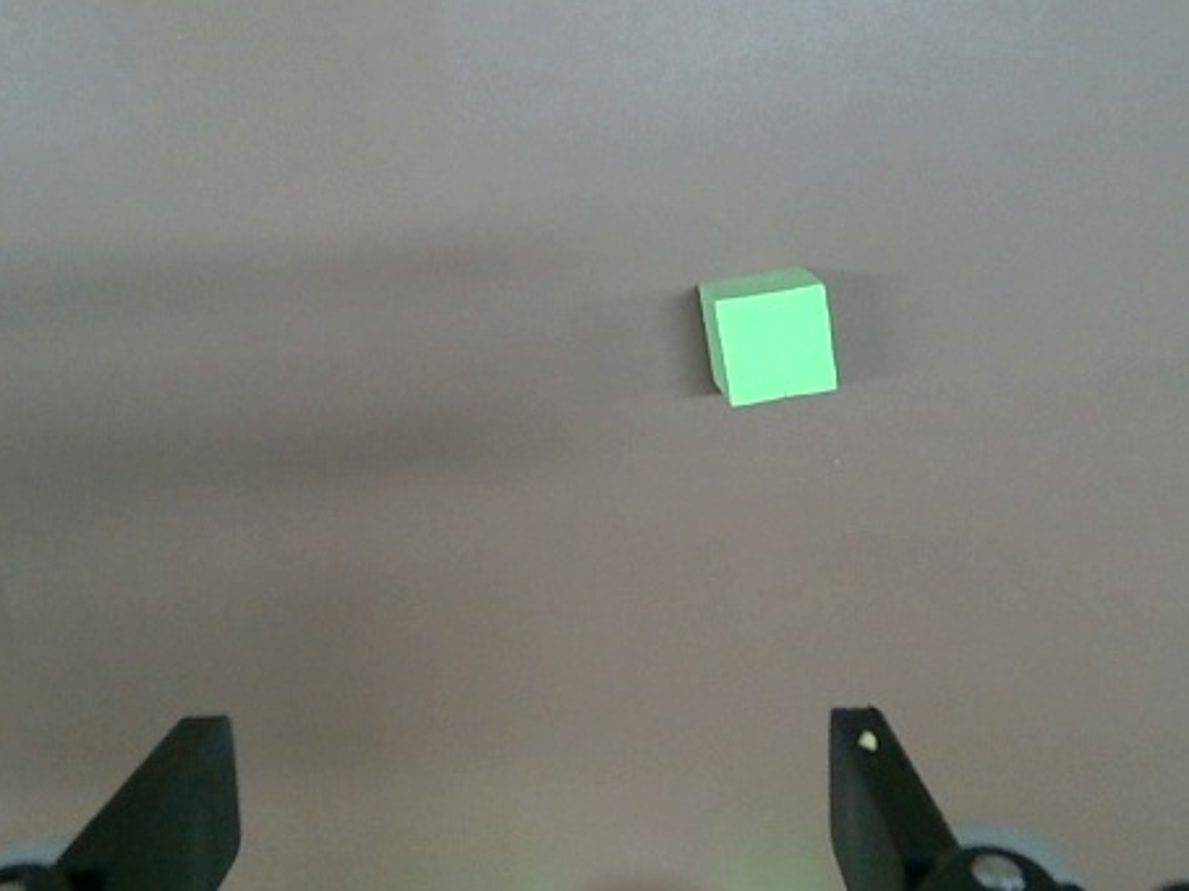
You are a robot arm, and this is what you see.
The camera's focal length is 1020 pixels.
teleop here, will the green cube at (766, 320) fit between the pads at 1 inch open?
no
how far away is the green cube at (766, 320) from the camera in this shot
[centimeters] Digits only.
53.6
